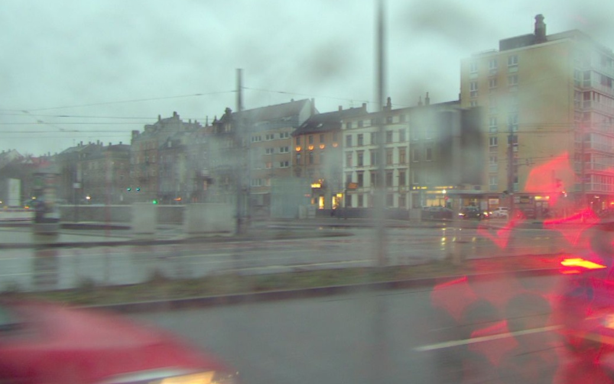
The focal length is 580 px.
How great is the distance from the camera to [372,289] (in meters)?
9.11

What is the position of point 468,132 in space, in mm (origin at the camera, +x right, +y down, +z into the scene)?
(3382, -1207, 12490)

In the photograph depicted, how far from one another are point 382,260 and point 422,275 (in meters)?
1.24

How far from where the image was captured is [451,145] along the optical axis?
1282 cm

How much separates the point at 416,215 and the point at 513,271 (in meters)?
42.1

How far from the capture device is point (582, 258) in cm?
503

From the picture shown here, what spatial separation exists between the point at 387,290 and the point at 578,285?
164 inches

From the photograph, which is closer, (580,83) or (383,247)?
(383,247)

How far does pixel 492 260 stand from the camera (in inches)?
501

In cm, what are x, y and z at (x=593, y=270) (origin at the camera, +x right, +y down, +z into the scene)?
(235, 62, 493)

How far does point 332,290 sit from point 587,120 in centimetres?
8249

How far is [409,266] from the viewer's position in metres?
11.5

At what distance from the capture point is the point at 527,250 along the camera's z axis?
16.0m

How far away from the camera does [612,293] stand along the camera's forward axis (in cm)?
484

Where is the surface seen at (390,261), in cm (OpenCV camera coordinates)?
(183, 147, 1304)

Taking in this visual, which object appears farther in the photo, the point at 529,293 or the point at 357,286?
the point at 357,286

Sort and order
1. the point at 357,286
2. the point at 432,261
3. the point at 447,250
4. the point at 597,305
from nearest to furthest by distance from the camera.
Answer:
the point at 597,305, the point at 357,286, the point at 432,261, the point at 447,250

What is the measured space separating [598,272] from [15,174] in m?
59.2

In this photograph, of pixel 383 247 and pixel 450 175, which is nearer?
pixel 383 247

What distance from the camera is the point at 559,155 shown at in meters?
79.5

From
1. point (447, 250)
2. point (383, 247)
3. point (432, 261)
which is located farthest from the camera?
point (447, 250)

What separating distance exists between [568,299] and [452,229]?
25.1 ft

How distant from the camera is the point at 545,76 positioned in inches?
3179
